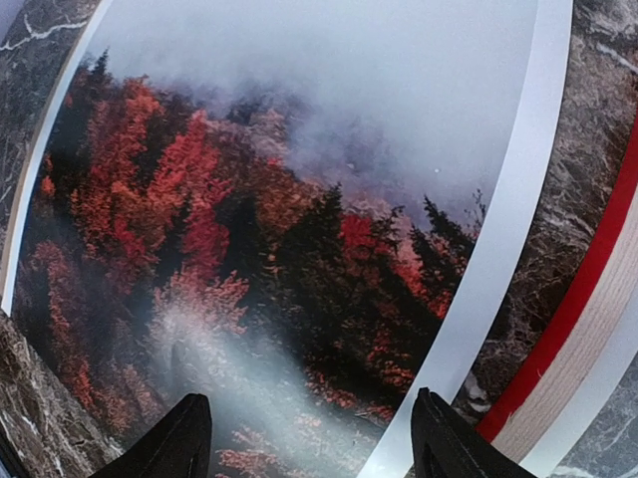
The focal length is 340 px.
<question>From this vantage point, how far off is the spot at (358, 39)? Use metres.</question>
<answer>0.125 metres.</answer>
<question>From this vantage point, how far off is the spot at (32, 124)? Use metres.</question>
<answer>0.208 metres.</answer>
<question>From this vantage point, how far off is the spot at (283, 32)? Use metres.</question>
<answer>0.136 metres.</answer>
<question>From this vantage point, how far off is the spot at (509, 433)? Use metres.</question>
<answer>0.095 metres.</answer>
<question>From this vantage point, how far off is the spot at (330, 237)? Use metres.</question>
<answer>0.124 metres.</answer>
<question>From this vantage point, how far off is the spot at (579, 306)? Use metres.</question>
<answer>0.093 metres.</answer>
